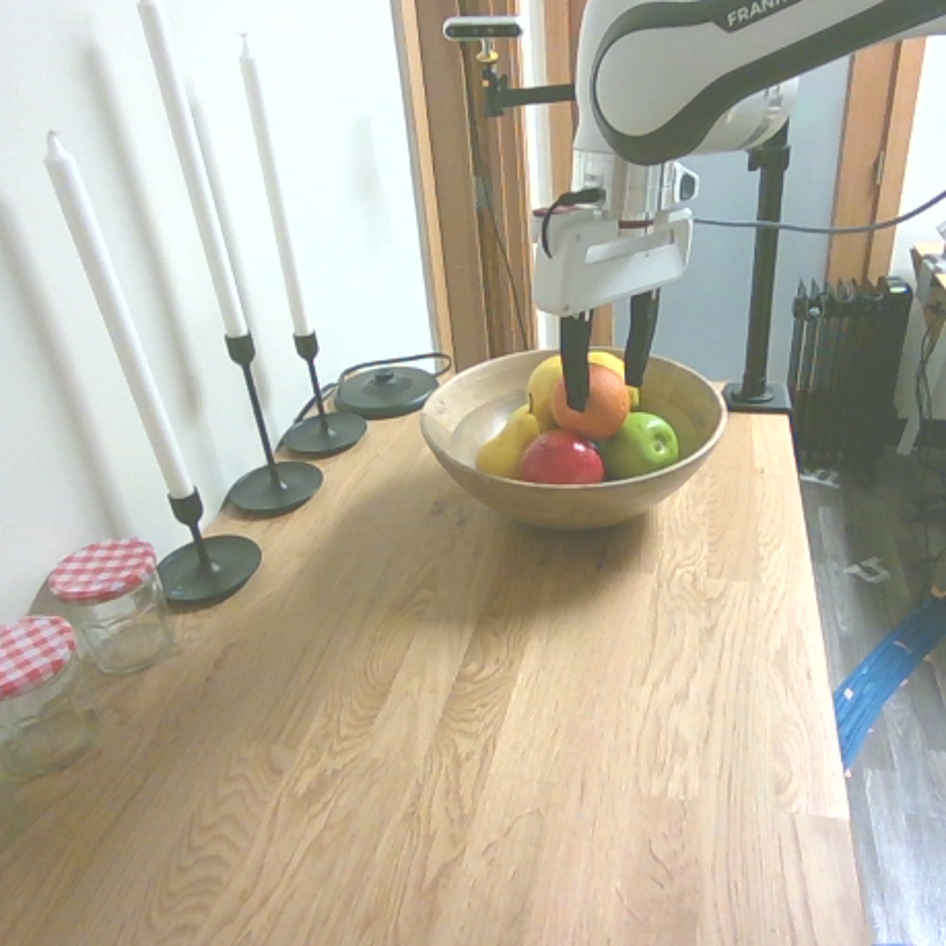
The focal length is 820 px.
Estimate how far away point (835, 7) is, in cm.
46.0
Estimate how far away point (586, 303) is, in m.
0.688
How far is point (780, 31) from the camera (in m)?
0.479
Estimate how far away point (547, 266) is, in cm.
66.0
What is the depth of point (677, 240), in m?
0.768
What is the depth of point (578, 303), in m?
0.678
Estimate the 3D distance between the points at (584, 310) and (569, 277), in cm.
4.8
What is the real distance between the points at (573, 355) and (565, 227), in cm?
12.1
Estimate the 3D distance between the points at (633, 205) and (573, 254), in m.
0.069
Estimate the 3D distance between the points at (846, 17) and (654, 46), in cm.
11.4
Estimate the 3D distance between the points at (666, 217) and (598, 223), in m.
0.089
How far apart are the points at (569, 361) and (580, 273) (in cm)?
9.2
